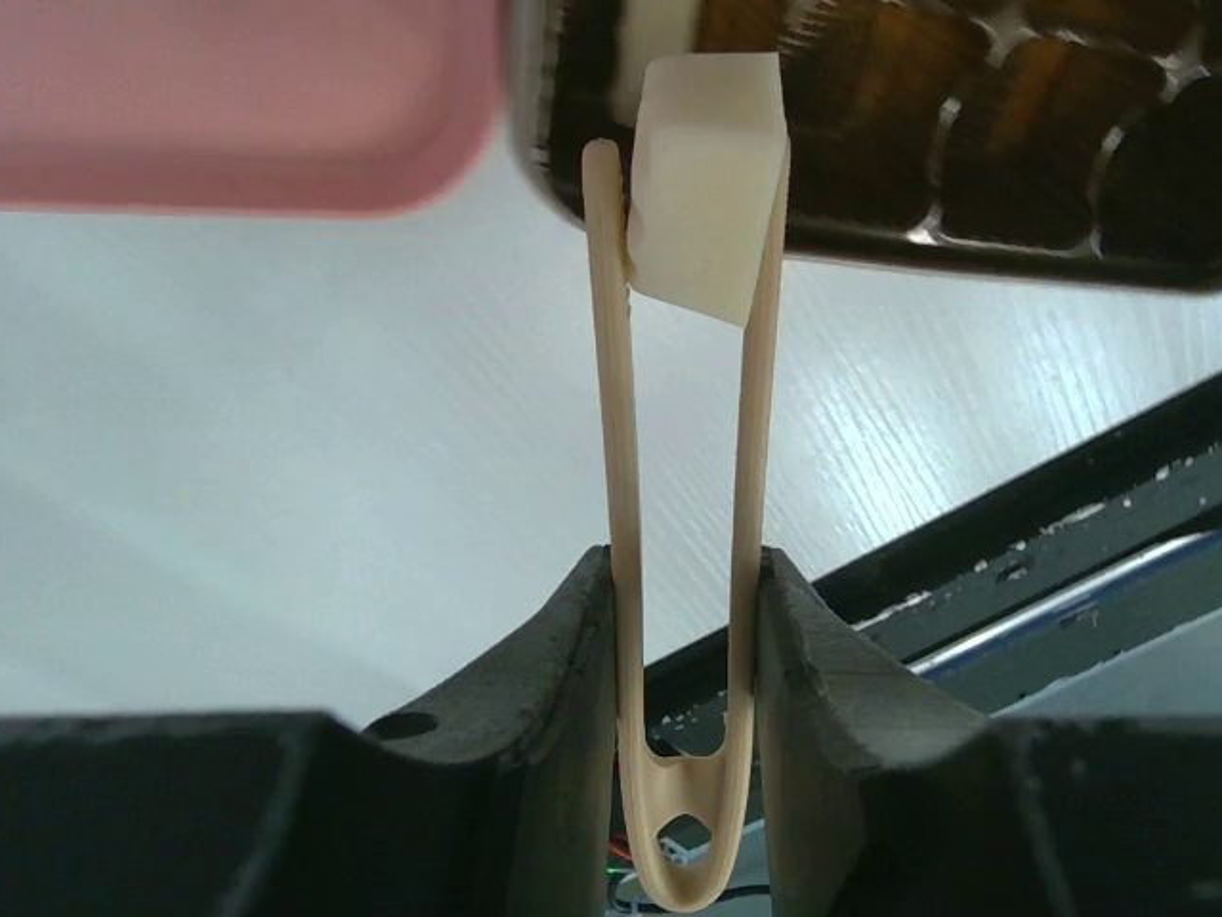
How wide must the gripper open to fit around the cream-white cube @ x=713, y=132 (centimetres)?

Approx. 1.7 centimeters

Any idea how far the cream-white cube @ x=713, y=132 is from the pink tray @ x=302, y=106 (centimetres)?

Approx. 13.8 centimeters

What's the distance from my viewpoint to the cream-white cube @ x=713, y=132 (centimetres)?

Approx. 9.3 centimeters

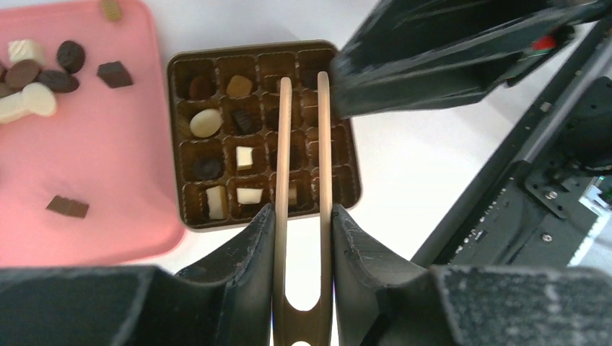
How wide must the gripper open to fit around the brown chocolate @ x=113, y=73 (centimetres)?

Approx. 3.0 centimeters

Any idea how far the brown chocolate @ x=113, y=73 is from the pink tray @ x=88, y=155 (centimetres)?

Approx. 9.6 centimeters

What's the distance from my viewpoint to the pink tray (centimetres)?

Approx. 34.6 centimeters

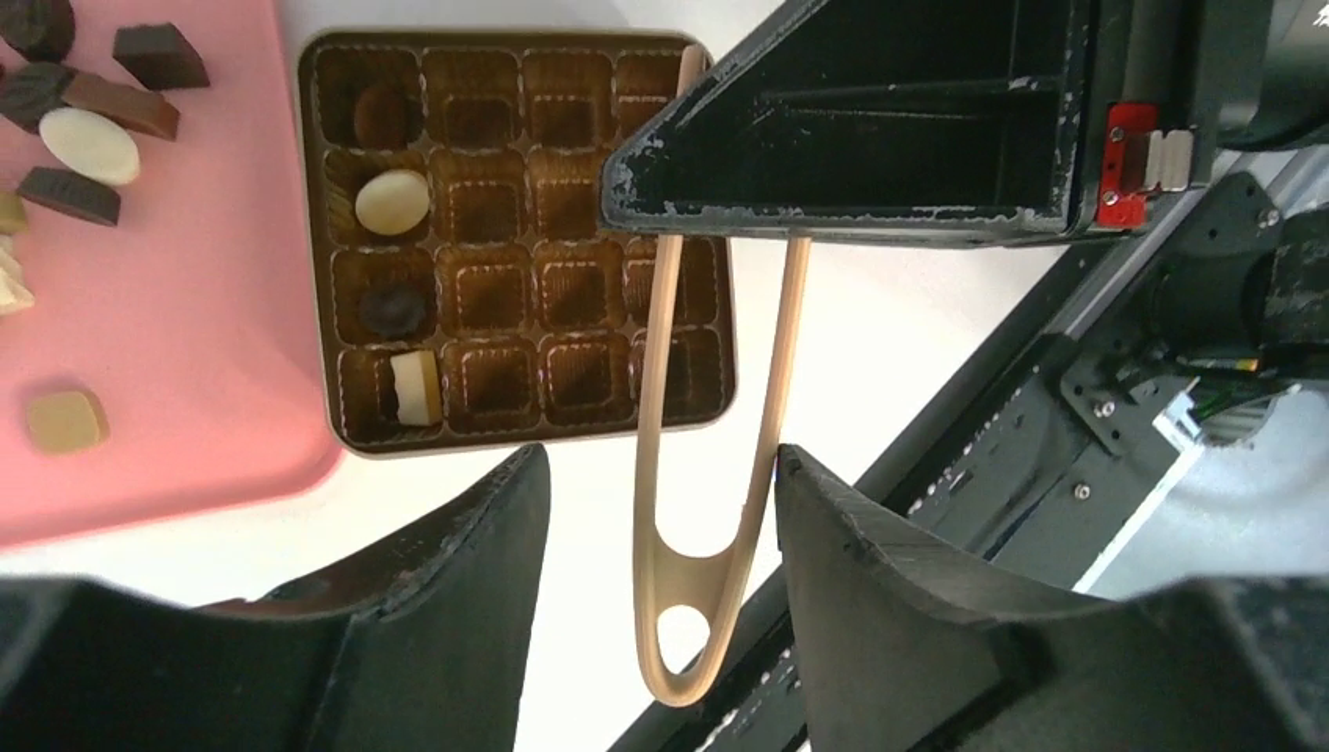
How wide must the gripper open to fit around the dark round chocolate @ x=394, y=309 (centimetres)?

Approx. 3.0 centimeters

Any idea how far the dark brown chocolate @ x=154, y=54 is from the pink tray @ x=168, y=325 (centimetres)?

Approx. 12.0 centimeters

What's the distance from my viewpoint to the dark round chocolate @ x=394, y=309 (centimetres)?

Approx. 31.2 centimeters

